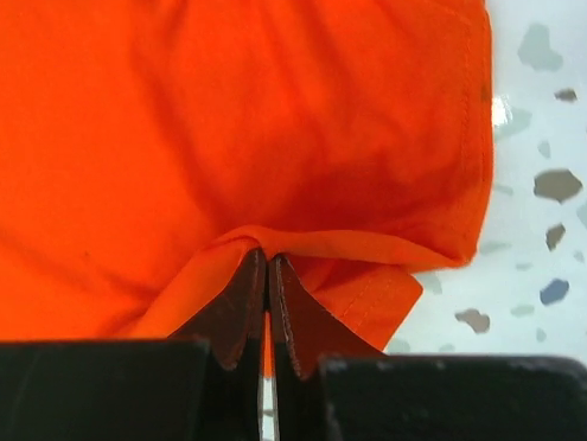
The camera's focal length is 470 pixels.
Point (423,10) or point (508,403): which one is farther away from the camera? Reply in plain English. I think point (423,10).
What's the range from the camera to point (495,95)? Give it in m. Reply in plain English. Close to 0.204 meters.
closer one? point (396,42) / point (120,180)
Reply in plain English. Point (396,42), by the look of it.
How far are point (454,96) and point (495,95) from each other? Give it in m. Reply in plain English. Approximately 0.018 meters.
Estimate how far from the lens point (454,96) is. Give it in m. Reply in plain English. Roughly 0.202 meters.
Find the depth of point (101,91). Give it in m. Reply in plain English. 0.209 meters, roughly.
